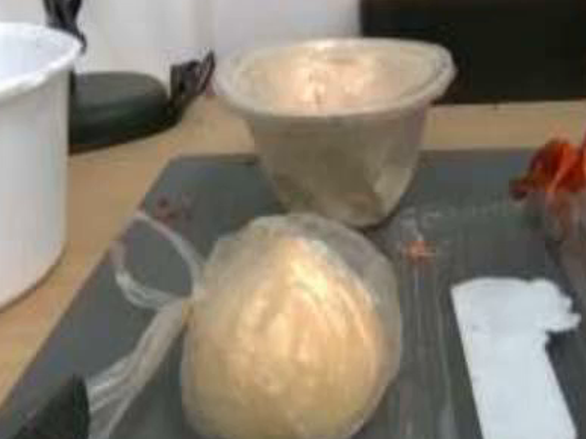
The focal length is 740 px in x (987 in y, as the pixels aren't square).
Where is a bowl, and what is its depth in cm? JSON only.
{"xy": [338, 121], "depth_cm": 38.2}
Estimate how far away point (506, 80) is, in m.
0.702
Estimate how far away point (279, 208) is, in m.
0.496
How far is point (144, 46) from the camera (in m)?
0.809
